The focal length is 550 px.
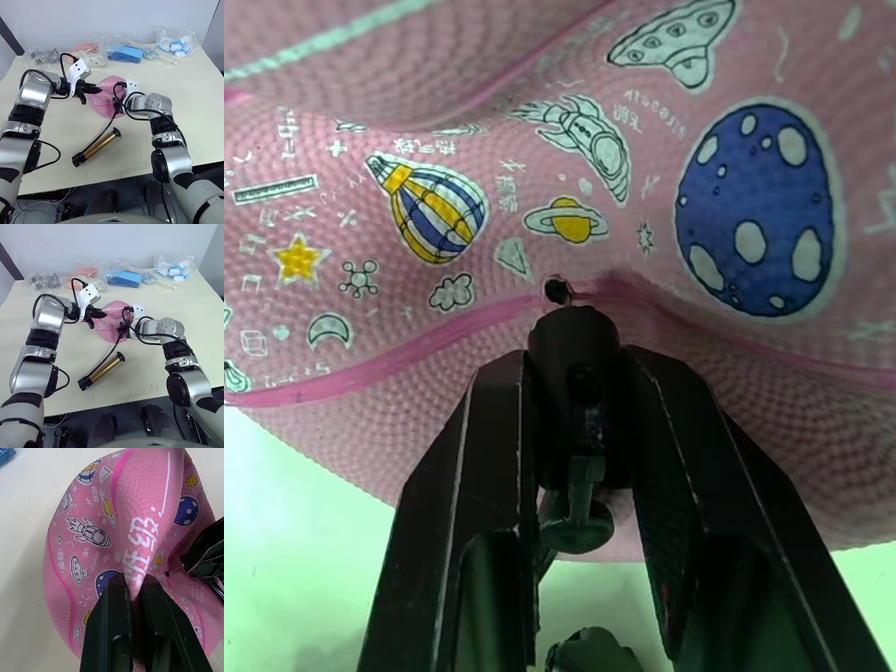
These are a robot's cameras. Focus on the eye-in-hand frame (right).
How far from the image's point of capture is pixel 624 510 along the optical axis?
97 millimetres

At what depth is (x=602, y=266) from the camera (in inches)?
3.98

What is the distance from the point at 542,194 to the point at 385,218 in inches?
1.12

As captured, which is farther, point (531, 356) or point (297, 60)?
point (531, 356)

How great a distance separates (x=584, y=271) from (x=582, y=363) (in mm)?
23

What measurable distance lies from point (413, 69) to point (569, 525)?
0.241ft

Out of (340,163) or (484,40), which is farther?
(340,163)

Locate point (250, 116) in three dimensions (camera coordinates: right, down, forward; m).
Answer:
(-0.053, -0.038, 0.088)

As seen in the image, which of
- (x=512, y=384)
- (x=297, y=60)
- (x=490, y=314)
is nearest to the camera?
(x=297, y=60)

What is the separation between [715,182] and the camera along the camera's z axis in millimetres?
70

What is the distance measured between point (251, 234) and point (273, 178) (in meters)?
0.011

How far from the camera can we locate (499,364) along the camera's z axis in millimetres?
88

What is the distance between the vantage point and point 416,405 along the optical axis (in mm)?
104

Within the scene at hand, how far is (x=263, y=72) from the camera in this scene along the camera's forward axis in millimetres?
59

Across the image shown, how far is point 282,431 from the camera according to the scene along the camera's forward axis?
0.341 feet

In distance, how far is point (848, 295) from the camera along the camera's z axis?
0.209 ft

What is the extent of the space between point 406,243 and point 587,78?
0.147 ft

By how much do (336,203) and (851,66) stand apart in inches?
3.09

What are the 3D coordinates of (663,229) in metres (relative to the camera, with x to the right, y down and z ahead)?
(0.015, -0.016, 0.081)

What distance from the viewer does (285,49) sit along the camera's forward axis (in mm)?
56

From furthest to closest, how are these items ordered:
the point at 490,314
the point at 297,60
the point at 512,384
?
the point at 490,314 > the point at 512,384 > the point at 297,60

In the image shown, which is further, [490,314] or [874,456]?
[490,314]

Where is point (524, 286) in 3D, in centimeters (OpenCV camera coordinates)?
(-0.7, -1.0, 10.5)
